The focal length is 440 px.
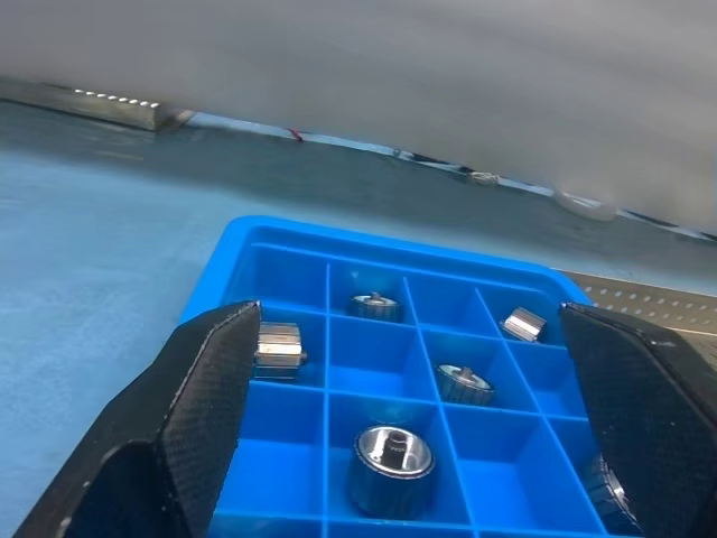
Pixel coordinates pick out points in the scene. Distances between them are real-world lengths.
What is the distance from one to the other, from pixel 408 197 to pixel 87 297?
0.368m

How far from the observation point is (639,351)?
0.076 m

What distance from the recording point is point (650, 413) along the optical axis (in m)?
0.072

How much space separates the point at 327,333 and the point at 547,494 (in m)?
0.123

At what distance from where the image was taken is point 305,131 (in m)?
0.631

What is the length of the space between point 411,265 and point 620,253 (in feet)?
1.251

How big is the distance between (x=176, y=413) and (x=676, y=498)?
7.6 cm

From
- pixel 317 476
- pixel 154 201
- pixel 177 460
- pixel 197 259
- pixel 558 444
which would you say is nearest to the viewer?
pixel 177 460

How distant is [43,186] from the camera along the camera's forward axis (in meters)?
0.366

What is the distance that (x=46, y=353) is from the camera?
0.709ft

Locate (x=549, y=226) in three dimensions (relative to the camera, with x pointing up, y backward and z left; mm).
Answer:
(57, -567, -245)

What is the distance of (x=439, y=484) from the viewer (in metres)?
0.179

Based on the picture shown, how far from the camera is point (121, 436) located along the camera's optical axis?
6.0cm

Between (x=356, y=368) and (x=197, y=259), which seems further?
(x=197, y=259)

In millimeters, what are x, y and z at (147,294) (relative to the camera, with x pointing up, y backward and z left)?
(-14, -274, 132)

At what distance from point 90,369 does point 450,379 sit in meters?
0.180

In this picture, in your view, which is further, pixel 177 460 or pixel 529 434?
pixel 529 434

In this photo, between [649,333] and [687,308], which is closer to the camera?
[649,333]

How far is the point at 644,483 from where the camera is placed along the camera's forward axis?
72mm

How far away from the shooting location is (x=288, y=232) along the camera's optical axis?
0.271m

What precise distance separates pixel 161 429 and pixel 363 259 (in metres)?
0.226

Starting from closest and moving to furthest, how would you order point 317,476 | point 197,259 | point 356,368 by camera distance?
1. point 317,476
2. point 356,368
3. point 197,259

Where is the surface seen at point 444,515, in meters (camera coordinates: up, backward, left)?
(-0.094, -0.169, -0.033)
